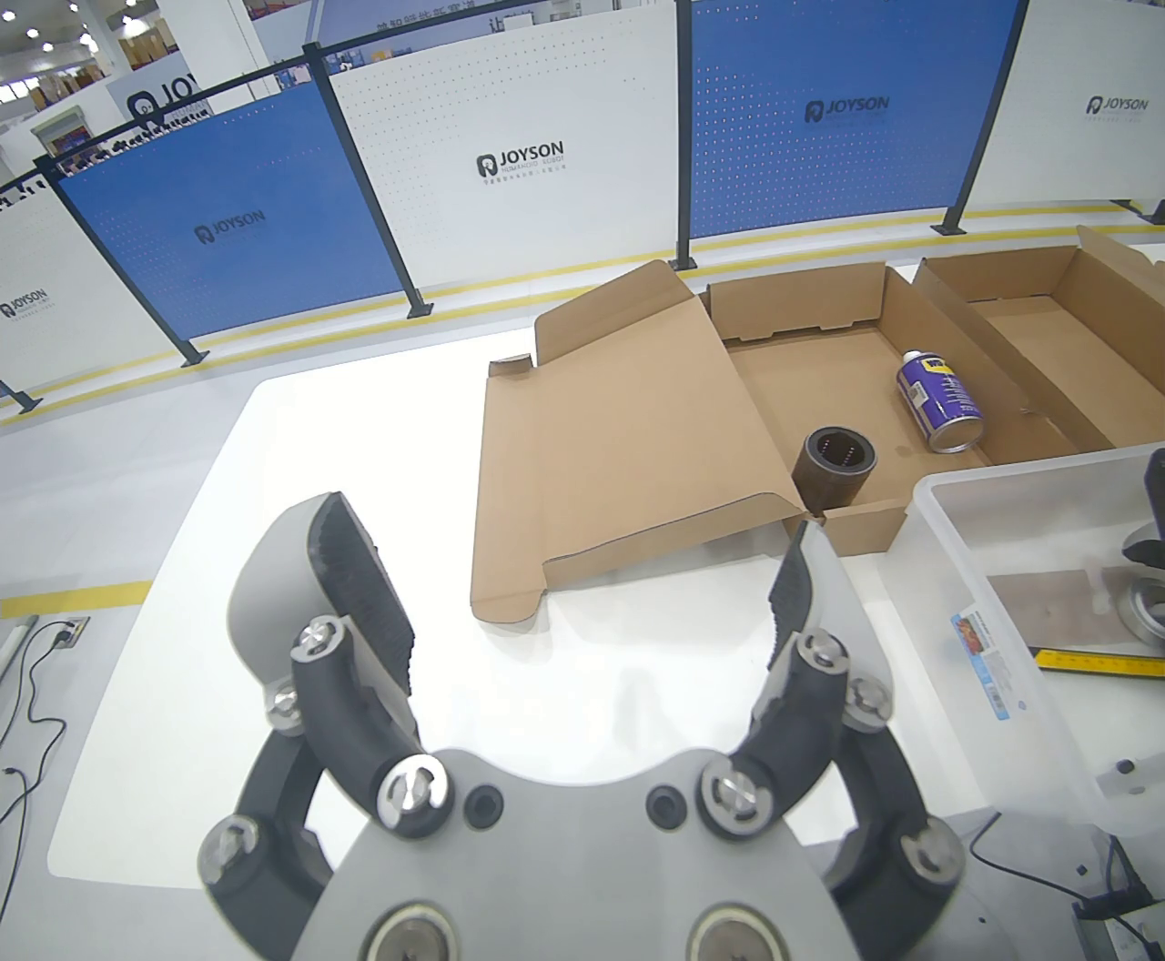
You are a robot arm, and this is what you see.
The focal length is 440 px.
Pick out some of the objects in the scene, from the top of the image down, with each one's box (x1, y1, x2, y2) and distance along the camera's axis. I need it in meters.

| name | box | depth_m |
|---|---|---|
| blue partition panel | [692, 0, 1017, 237] | 1.808 |
| white partition panel | [332, 3, 677, 287] | 1.901 |
| blue partition panel | [63, 84, 401, 338] | 2.030 |
| brown cardboard box | [471, 261, 1075, 622] | 0.409 |
| blue spray can | [897, 350, 985, 453] | 0.360 |
| dark metal cylinder | [792, 426, 876, 515] | 0.341 |

